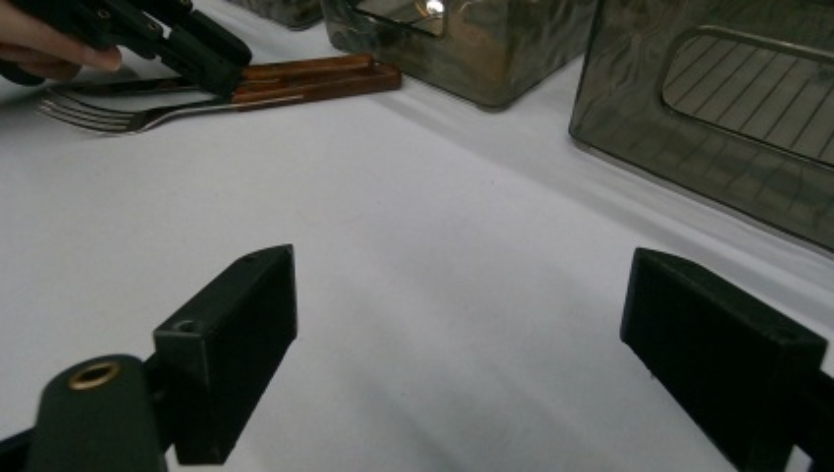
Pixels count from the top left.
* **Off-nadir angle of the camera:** 41 deg
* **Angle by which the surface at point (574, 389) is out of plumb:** 90 deg
